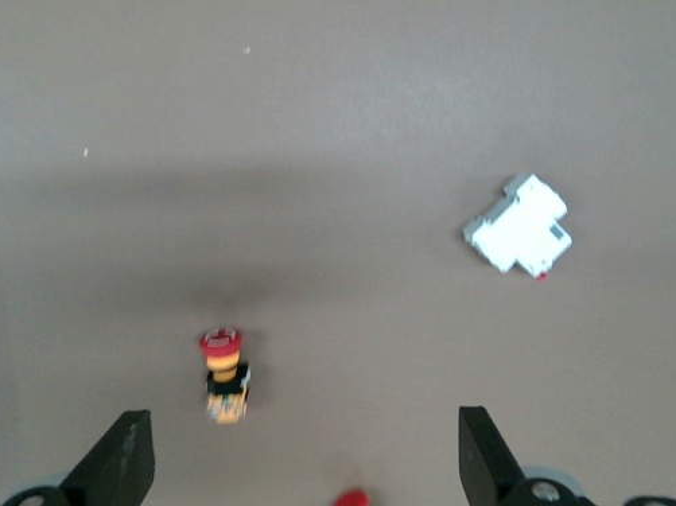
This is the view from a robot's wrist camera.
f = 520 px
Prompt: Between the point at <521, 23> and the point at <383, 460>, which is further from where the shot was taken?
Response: point at <383, 460>

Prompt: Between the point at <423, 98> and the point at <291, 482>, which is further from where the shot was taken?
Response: point at <291, 482>

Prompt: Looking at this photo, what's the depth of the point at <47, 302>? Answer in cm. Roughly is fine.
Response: 48

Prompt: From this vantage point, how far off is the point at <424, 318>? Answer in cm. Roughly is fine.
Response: 49

